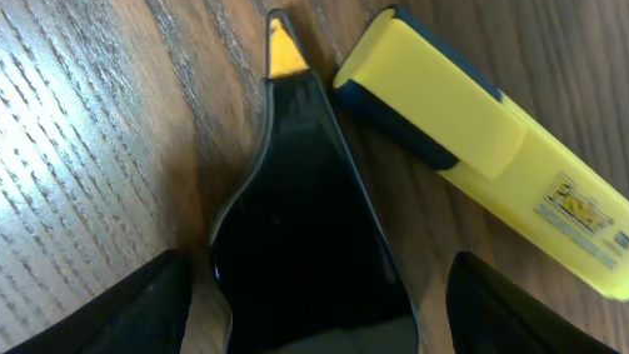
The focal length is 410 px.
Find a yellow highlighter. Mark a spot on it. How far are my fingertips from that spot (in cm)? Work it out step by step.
Where the fingertips would meet: at (312, 273), depth: about 9.5 cm
Yellow highlighter: at (408, 85), depth: about 8.4 cm
Ahead = object depth - fingertip depth = 8.4 - 9.5 = -1.1 cm
Right of the fingertips: about 2.0 cm
Down from the fingertips: about -4.3 cm
Straight-line distance = sqrt(ahead^2 + right^2 + down^2) = sqrt((-1.1)^2 + 2.0^2 + (-4.3)^2) = 4.9 cm
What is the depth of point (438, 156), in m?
0.092
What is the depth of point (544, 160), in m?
0.098
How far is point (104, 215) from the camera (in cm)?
9.1
